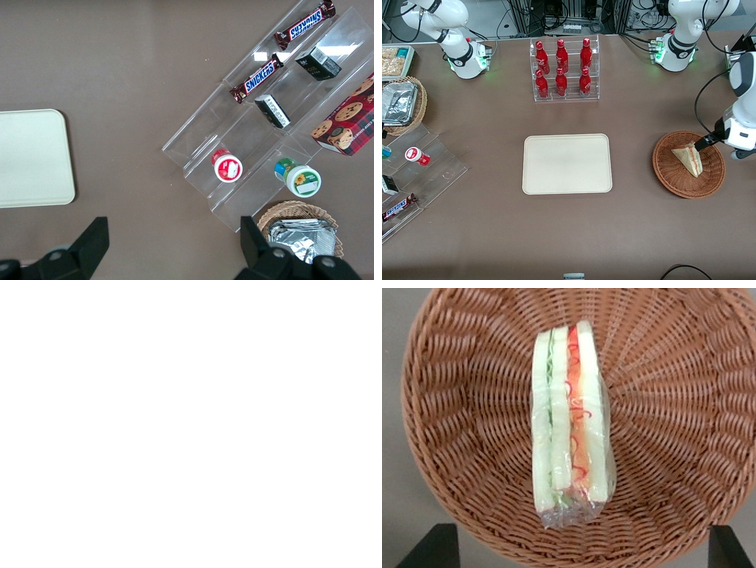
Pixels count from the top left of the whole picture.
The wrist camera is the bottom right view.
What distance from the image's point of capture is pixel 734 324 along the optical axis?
30.9cm

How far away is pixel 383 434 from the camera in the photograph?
412 mm

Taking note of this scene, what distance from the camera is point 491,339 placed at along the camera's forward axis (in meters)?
0.368

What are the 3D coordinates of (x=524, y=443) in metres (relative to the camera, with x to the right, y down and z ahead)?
(-0.038, 0.013, 0.386)

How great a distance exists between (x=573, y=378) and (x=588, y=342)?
3.5 centimetres

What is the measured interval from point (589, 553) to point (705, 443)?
5.43 inches

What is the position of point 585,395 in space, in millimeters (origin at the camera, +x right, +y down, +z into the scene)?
(12, -23, 295)

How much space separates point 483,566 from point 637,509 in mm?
163

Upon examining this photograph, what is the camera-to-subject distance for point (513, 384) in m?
0.374

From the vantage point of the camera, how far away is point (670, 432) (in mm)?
368

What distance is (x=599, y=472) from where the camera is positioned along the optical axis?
277 mm

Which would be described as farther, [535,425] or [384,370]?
[384,370]

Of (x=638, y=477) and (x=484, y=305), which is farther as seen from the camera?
(x=638, y=477)

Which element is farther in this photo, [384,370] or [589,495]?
[384,370]

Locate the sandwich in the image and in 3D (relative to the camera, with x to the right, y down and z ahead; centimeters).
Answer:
[573, 424], at (0.4, -0.3, 28.8)

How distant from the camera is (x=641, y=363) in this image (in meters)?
0.353

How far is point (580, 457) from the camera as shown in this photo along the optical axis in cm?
28.0

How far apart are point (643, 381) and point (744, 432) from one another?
9.3cm
